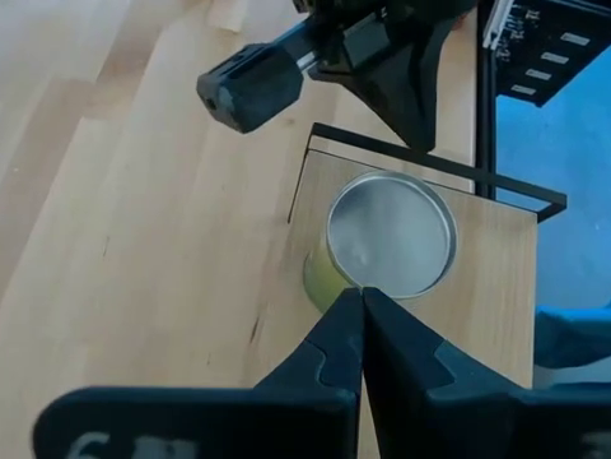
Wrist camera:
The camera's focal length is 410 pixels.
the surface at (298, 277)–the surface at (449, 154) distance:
33 cm.
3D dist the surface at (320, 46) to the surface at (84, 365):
36 cm.
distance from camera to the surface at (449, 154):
53 cm.
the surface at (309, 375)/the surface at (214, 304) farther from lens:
The surface at (214, 304).
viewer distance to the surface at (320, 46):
19 cm.
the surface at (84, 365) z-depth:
39 cm.
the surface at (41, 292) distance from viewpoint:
40 cm.
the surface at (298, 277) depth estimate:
29 cm.
